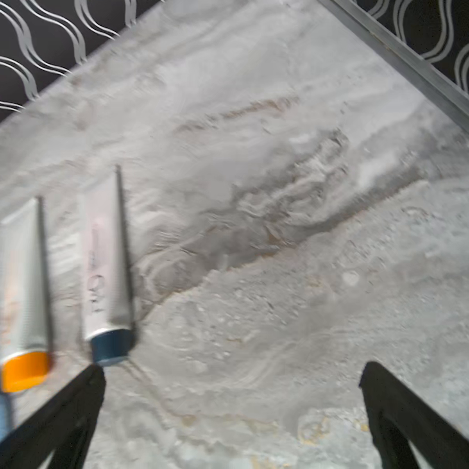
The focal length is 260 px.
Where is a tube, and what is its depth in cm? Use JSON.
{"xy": [25, 358], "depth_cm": 21.4}
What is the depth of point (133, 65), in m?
0.315
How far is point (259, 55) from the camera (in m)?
0.268
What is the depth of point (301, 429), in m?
0.169
